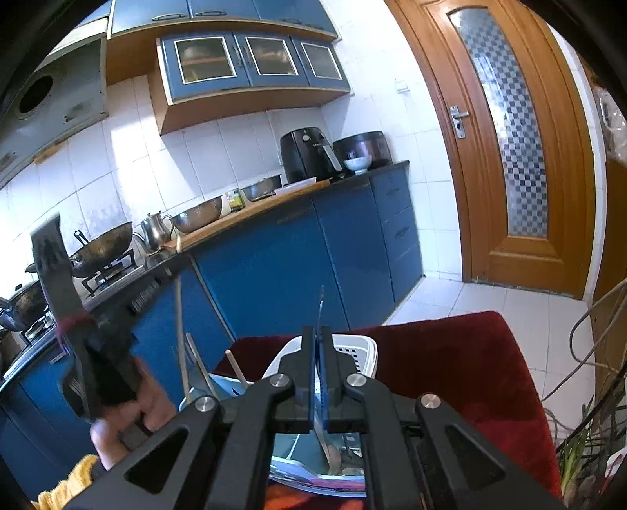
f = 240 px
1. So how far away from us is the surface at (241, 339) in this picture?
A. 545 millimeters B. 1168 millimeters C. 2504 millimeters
A
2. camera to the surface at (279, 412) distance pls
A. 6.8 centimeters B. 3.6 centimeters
A
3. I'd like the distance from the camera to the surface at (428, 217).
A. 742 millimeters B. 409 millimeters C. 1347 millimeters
C
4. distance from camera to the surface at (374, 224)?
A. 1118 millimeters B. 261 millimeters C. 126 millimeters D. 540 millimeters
A
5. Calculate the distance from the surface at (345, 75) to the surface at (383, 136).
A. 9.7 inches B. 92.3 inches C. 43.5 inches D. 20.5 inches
D
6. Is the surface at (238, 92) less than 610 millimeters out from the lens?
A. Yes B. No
B
